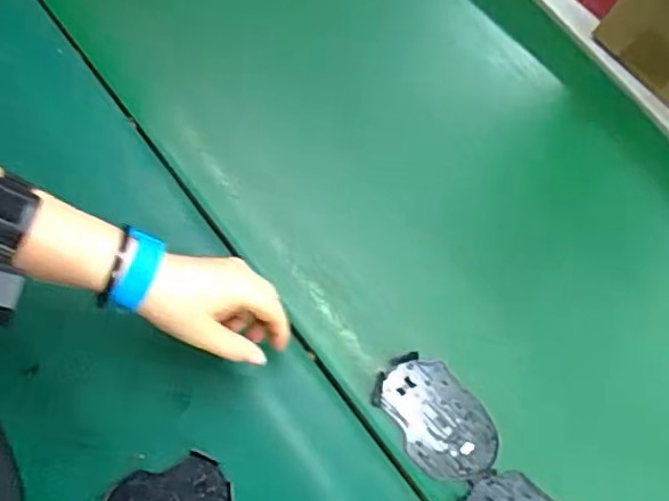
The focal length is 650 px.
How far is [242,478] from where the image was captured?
1.768 ft

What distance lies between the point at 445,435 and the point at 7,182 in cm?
39.0

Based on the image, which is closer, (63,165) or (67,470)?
(67,470)

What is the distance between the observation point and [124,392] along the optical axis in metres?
0.546

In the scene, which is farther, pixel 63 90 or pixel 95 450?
pixel 63 90

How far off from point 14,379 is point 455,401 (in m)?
0.378

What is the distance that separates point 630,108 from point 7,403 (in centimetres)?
63.9

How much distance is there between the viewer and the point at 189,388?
550 millimetres

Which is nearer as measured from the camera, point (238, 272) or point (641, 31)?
point (238, 272)

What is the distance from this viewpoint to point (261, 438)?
0.549m

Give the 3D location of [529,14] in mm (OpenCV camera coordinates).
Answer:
(197, -240, 676)

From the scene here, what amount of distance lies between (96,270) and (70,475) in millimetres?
203

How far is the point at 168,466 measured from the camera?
20.83 inches

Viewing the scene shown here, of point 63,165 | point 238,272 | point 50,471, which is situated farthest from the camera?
point 63,165

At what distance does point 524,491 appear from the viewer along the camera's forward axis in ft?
1.788

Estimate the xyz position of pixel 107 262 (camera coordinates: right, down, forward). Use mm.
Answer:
(-154, 8, 434)

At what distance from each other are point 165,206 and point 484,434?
0.345m

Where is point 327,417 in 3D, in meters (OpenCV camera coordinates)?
(-0.006, 0.146, 0.560)

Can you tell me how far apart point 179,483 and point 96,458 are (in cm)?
7.4

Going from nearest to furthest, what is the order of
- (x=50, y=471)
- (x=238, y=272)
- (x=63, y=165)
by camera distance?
(x=238, y=272) < (x=50, y=471) < (x=63, y=165)

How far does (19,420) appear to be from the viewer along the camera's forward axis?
529mm

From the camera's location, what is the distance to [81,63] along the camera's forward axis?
2.004 feet

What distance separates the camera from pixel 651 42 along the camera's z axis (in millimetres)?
606
